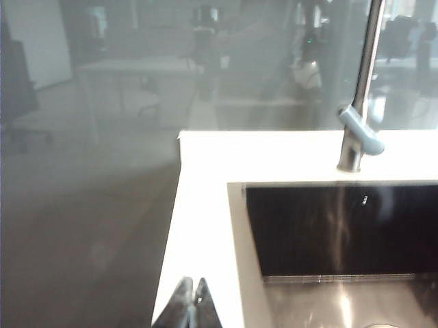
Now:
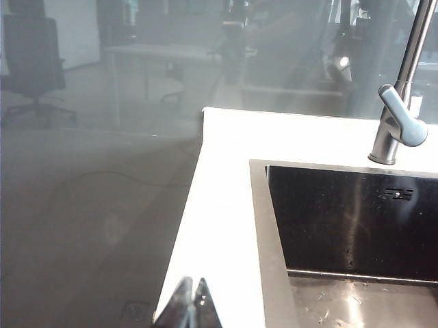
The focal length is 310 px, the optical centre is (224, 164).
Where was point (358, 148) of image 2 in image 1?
[326, 159]
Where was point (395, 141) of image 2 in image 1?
[358, 152]
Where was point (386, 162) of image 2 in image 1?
[352, 171]
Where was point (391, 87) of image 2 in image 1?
[348, 106]
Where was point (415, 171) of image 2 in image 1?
[379, 177]
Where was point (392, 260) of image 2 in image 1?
[366, 261]
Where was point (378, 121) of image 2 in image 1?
[342, 131]
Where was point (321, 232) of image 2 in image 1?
[300, 242]
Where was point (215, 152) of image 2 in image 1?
[194, 177]
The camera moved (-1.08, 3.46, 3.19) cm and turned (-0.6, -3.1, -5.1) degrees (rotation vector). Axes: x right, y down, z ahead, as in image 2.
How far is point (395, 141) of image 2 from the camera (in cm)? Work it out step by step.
Match in image 1: (358, 152)
Lens distortion: small
Corrected for the turn = (358, 152) rotated by (0.6, 3.1, 5.1) degrees = (379, 161)
Parallax in y = 161 - 141 = 20 px
Pixels from centre = 161 - 164 = -3 px
Depth = (focal length * move down - pixels from centre * move ahead) / parallax = (310 * 3.46 - (-3) * 3.19) / 20 = (1072.6 - (-9.57)) / 20 = 1082.17 / 20 = 54.1 cm
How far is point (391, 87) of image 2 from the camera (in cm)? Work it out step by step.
Match in image 1: (348, 106)
Lens distortion: small
Corrected for the turn = (348, 106) rotated by (0.6, 3.1, 5.1) degrees = (373, 114)
Parallax in y = 114 - 87 = 27 px
Pixels from centre = 114 - 164 = -50 px
Depth = (focal length * move down - pixels from centre * move ahead) / parallax = (310 * 3.46 - (-50) * 3.19) / 27 = (1072.6 - (-159.5)) / 27 = 1232.1 / 27 = 45.6 cm
